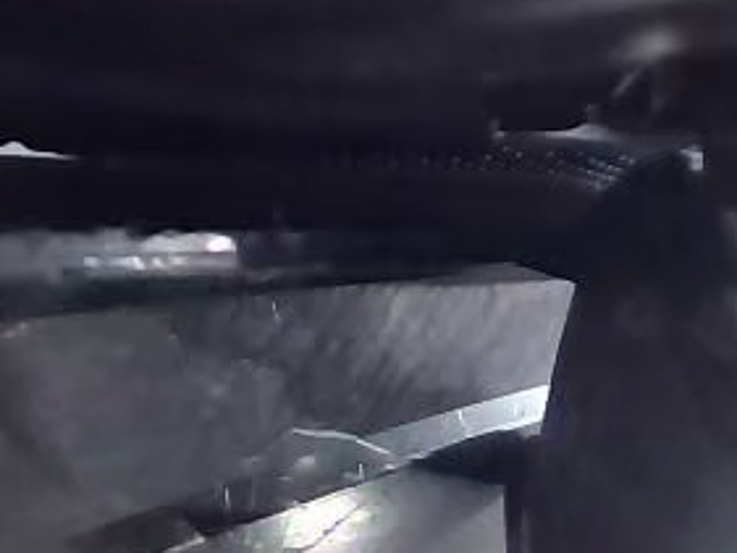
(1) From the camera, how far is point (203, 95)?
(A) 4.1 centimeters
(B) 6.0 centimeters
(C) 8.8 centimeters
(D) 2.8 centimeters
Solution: (B) 6.0 centimeters
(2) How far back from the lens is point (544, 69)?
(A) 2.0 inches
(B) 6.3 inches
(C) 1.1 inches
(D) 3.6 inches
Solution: (A) 2.0 inches
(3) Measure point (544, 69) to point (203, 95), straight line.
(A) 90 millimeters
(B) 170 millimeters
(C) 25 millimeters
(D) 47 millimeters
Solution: (C) 25 millimeters
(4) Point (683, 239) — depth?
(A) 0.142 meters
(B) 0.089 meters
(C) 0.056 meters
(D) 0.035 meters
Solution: (C) 0.056 meters
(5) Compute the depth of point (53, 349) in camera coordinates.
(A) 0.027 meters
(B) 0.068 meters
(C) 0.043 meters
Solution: (B) 0.068 meters
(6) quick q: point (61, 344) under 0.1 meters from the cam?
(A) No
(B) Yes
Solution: (B) Yes
